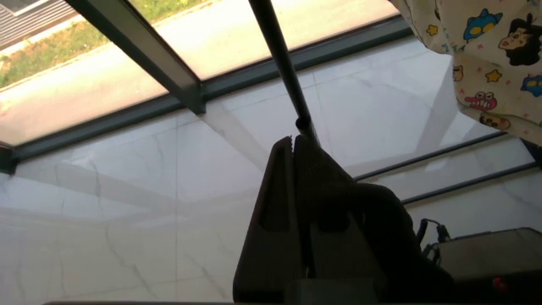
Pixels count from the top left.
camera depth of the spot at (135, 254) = 115 centimetres
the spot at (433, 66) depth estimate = 110 centimetres
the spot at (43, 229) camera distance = 128 centimetres
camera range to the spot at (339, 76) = 117 centimetres
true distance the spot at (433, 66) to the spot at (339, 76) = 37 centimetres
